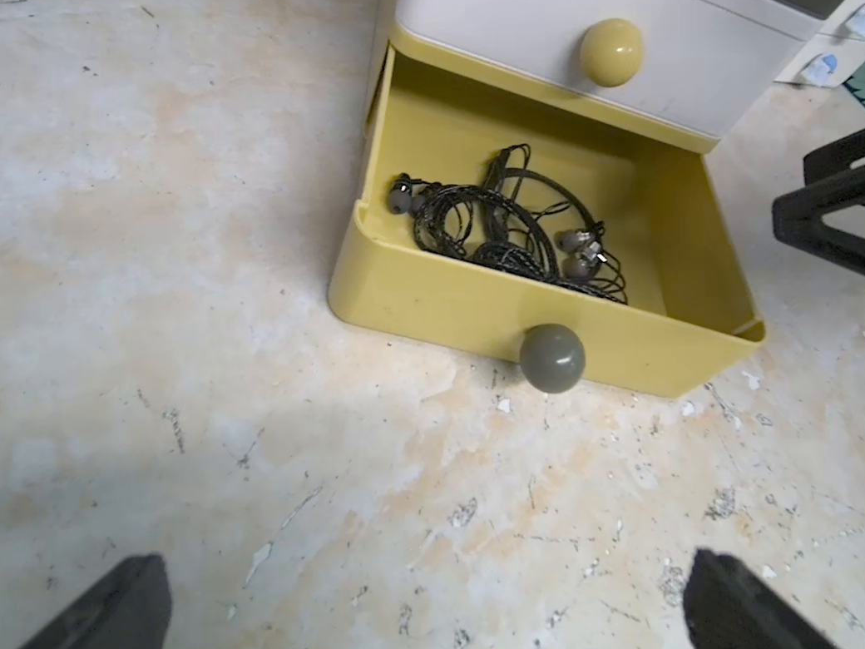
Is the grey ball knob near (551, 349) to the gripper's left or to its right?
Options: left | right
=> right
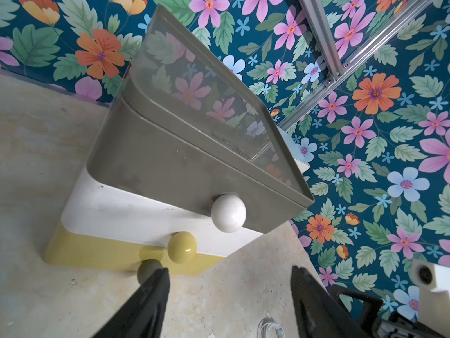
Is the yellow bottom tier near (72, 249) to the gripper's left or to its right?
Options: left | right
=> left
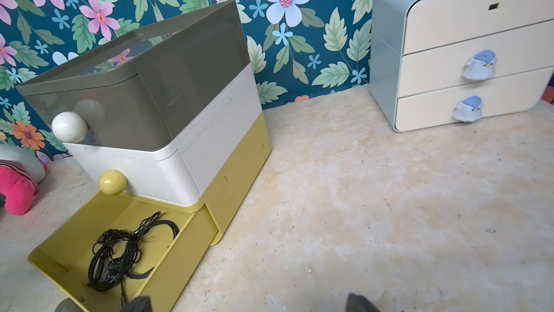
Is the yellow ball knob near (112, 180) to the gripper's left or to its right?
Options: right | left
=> left
